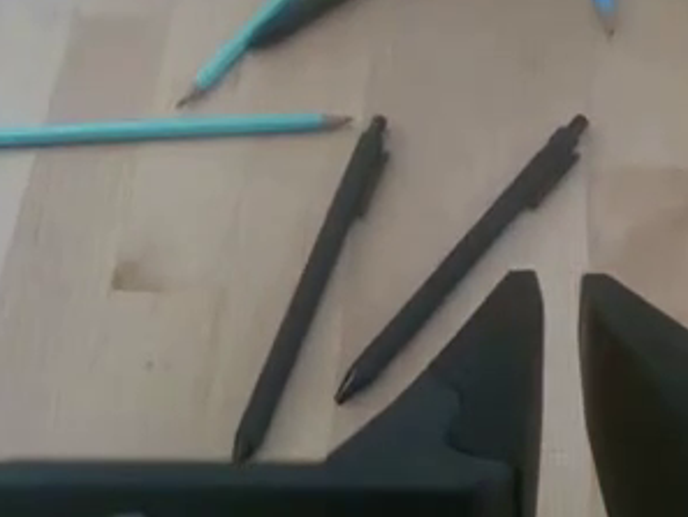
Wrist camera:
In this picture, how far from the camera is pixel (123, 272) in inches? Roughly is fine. Maybe 12 in.
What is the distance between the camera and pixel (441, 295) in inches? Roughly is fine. Approximately 11 in.
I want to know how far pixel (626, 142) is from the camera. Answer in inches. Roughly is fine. Roughly 11 in.
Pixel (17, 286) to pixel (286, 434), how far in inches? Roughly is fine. Close to 5 in.
